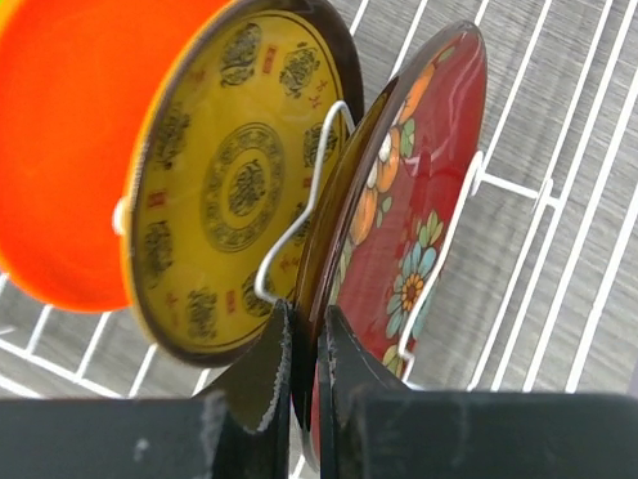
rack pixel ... <578, 134>
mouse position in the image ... not visible
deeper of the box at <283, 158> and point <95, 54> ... not in this picture
